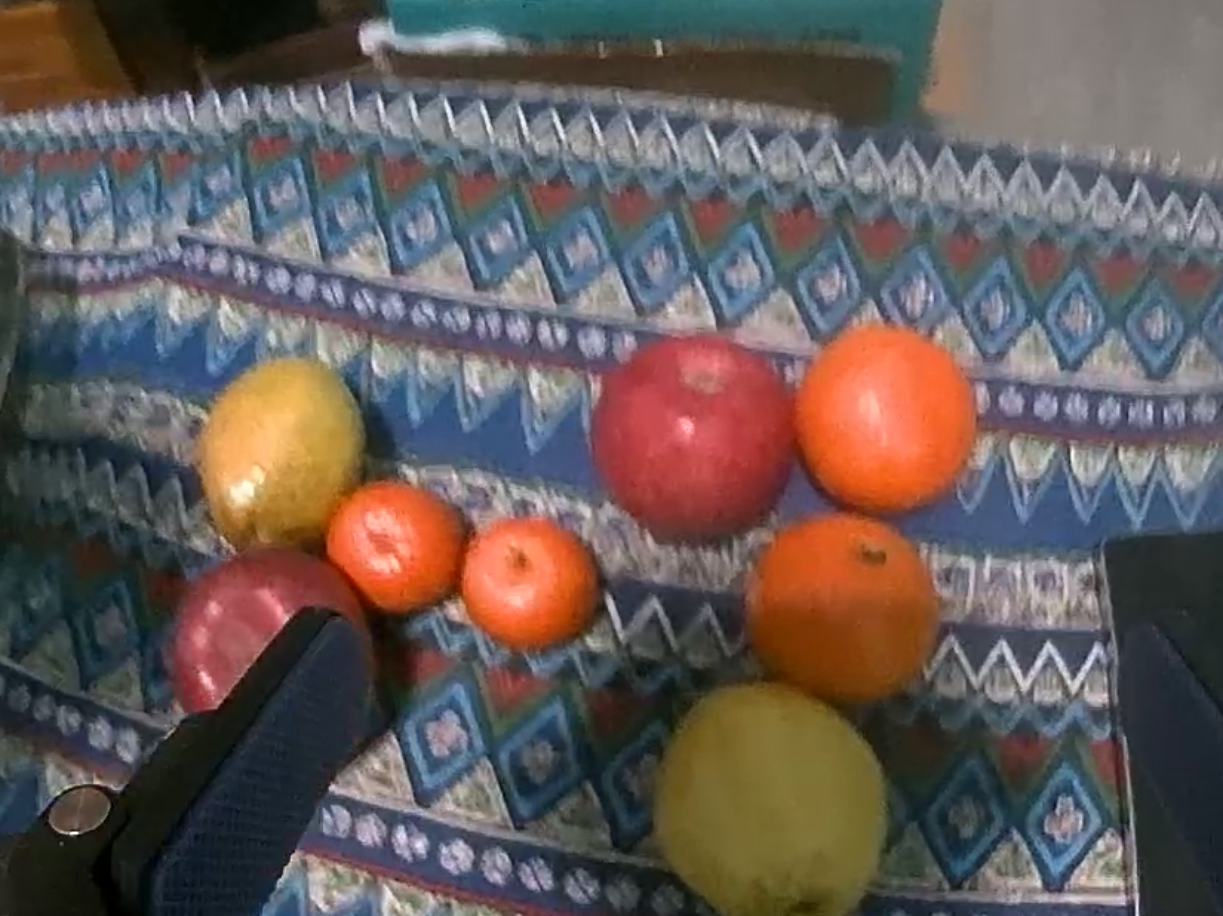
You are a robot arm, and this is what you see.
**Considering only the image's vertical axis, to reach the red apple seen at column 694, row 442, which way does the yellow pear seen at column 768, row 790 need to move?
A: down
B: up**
B

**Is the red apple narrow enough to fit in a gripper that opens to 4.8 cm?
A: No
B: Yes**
A

